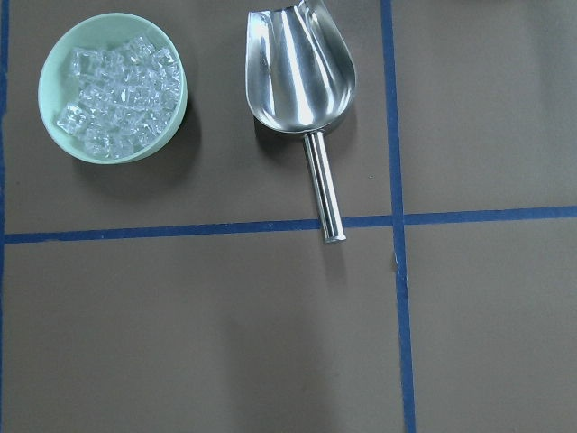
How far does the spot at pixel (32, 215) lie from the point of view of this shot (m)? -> 0.426 meters.
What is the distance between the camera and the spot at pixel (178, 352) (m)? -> 0.397 meters.
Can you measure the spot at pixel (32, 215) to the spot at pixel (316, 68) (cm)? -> 32.0 centimeters.
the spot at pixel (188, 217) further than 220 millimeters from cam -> Yes.
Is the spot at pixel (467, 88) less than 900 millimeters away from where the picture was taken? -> Yes.
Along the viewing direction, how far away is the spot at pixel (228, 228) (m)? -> 0.400 meters.
